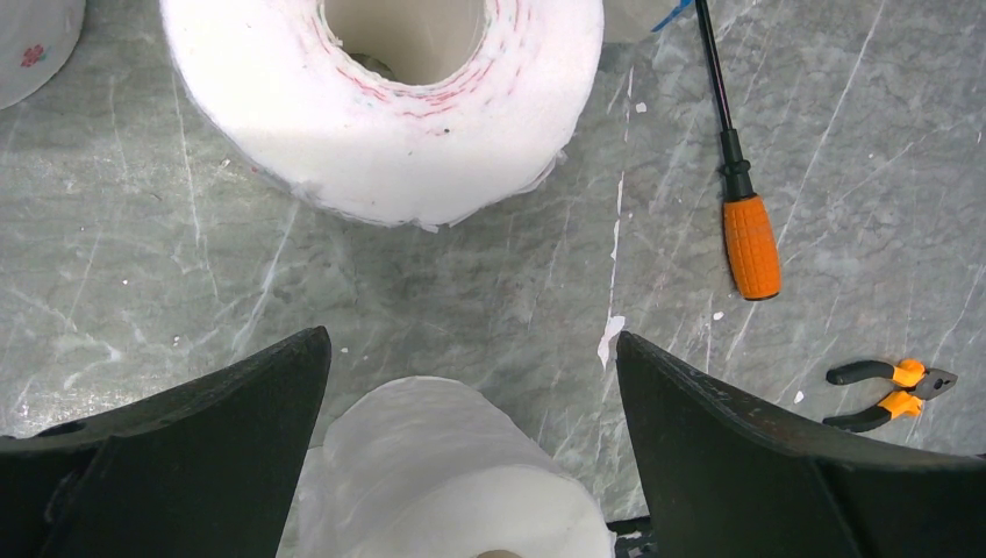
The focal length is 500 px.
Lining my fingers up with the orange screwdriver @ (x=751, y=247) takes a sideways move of 162 mm right.
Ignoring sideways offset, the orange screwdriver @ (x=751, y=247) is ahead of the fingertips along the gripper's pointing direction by 127 mm.
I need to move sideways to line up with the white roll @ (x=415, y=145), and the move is 14 mm left.
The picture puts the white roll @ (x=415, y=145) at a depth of 129 mm.
